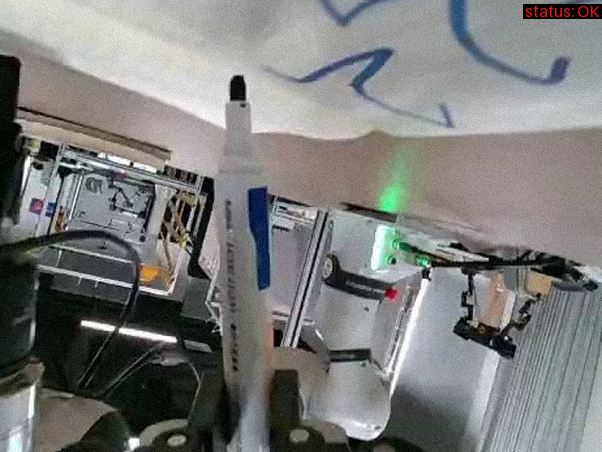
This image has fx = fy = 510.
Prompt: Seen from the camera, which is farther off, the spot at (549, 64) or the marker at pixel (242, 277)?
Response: marker at pixel (242, 277)

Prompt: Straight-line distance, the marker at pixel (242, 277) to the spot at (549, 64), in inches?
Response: 3.3

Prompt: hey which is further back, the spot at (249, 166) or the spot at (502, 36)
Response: spot at (249, 166)

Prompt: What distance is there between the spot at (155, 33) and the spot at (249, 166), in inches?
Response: 2.0

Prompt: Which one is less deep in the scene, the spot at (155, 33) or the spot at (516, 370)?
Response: spot at (155, 33)

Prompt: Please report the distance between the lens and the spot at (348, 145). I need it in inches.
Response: 12.0

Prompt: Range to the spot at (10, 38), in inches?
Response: 10.1

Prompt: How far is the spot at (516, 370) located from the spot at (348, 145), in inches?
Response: 121.4

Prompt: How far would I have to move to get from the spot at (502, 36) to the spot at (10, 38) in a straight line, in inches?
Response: 10.3

